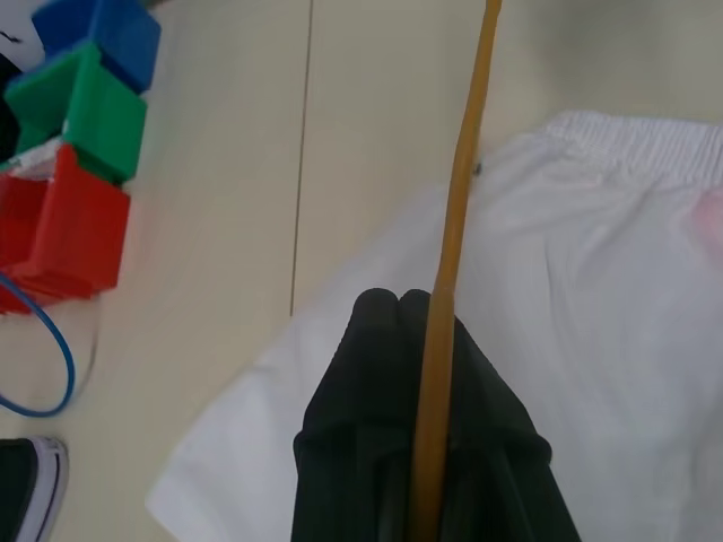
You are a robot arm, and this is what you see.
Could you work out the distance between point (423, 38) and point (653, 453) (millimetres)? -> approximately 318 millimetres
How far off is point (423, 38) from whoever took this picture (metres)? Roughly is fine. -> approximately 0.35 metres
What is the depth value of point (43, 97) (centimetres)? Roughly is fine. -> approximately 50 centimetres
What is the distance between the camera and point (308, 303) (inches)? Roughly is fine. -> approximately 12 inches
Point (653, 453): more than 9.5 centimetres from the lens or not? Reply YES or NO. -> YES
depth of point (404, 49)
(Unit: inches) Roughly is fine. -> approximately 14 inches
